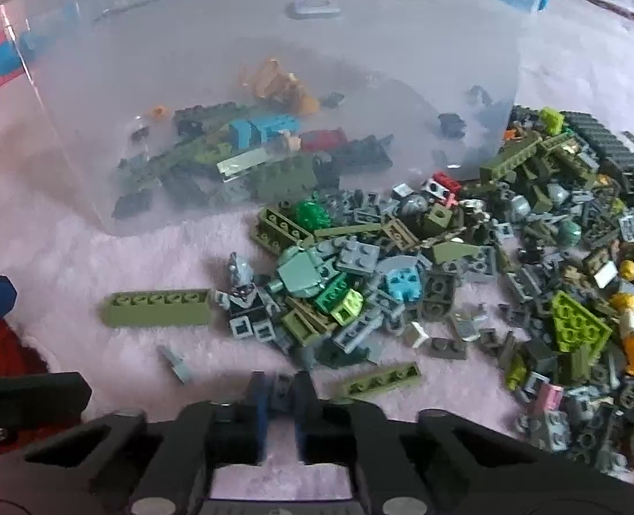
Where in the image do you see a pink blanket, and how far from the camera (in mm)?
[58, 283], 194 millimetres

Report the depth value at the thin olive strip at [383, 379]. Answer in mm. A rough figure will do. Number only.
163

